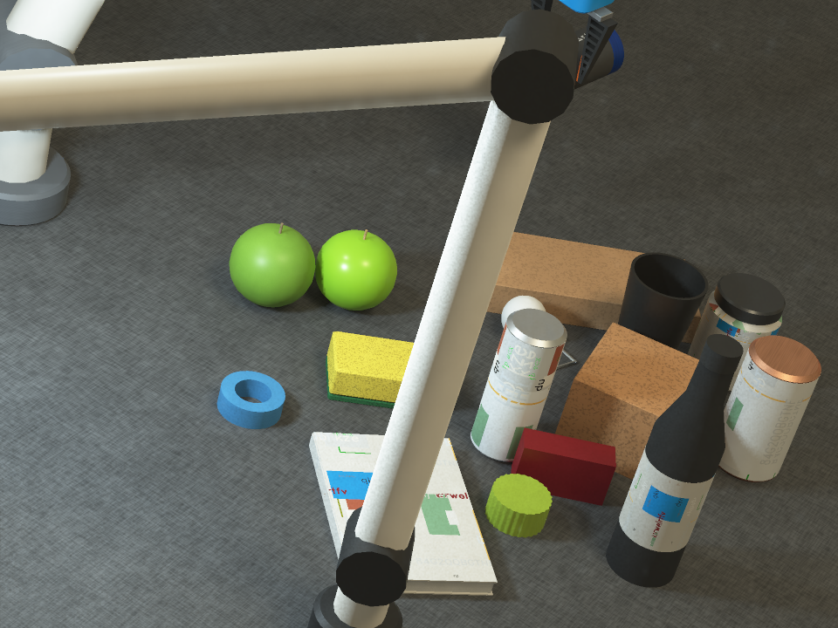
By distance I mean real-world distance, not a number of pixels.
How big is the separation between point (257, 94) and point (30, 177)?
0.670 meters

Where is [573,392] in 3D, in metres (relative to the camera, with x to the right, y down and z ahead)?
(0.134, 0.069, 1.908)

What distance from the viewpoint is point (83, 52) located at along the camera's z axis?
2.305 m

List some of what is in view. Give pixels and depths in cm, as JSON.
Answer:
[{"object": "cup", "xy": [662, 297], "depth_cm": 197.3}, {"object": "block", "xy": [566, 465], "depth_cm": 186.4}]

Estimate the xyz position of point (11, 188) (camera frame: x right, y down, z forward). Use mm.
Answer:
(-373, -115, 2006)

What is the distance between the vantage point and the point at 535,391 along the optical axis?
6.093 feet

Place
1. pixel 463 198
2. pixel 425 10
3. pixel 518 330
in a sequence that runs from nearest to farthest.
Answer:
pixel 463 198, pixel 518 330, pixel 425 10

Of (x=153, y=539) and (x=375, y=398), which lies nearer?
(x=153, y=539)

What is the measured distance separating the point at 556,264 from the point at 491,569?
44.6 cm

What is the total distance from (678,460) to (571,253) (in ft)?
1.463

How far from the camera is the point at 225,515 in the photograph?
1763 mm

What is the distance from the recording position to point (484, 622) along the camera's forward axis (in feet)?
5.684

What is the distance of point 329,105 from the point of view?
4.597ft

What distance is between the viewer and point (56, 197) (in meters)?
2.027

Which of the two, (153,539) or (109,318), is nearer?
(153,539)

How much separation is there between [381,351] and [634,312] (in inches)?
9.48

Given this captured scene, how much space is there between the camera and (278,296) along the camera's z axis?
1978mm

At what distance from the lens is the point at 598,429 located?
1916 mm
